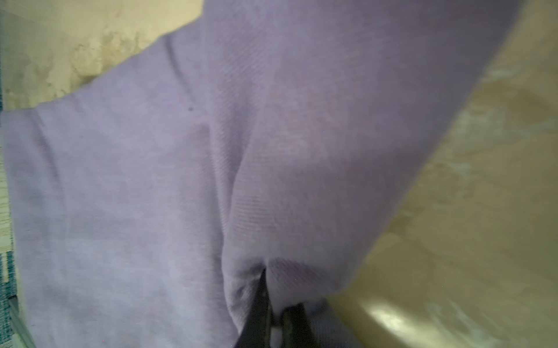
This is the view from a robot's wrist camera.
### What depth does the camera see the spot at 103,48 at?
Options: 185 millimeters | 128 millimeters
185 millimeters

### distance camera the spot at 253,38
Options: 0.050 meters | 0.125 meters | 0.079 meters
0.079 meters

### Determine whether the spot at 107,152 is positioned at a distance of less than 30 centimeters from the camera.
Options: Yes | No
Yes

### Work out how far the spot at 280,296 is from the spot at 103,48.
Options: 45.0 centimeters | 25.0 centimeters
25.0 centimeters

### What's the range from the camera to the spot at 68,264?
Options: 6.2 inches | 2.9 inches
6.2 inches

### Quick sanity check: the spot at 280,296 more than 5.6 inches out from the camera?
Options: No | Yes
No

